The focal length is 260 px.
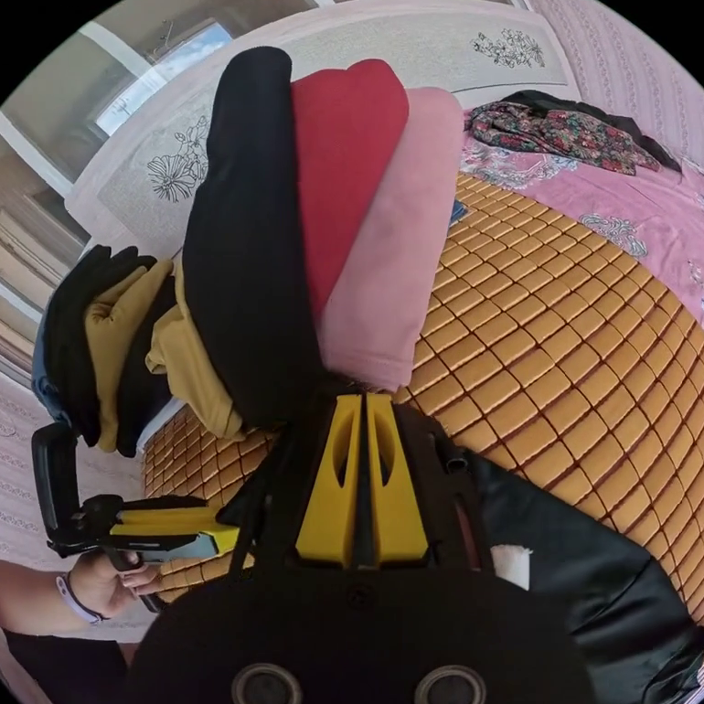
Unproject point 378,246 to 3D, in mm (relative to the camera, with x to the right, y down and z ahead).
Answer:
(18, -78, 183)

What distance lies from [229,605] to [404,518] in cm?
4.9

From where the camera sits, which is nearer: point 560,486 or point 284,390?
point 560,486

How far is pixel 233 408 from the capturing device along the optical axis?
0.708 ft

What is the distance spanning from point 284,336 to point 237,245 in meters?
0.079

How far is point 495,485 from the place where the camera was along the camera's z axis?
0.132 metres

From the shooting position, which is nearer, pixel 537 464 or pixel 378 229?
pixel 537 464

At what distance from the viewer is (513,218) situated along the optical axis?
0.866ft

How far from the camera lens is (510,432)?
0.499ft

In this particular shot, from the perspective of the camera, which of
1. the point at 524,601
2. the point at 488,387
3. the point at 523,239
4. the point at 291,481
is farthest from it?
the point at 523,239

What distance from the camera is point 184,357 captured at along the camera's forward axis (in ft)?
0.672

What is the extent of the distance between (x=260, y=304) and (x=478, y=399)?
17.4 cm

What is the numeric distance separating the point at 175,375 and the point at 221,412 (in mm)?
57

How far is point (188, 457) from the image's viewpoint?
28.3 centimetres

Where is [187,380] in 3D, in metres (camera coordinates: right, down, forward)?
(-0.149, 0.021, 0.206)

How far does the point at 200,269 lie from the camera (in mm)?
198

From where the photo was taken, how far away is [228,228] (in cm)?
17.7

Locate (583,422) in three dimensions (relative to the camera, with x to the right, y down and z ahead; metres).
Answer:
(0.163, 0.042, 0.130)

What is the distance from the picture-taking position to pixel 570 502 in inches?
4.24

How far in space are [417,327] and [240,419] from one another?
0.574 feet

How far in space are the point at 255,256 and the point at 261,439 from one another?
173 millimetres

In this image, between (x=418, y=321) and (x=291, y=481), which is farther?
(x=418, y=321)

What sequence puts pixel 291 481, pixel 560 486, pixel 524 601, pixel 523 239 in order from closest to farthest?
pixel 524 601
pixel 291 481
pixel 560 486
pixel 523 239
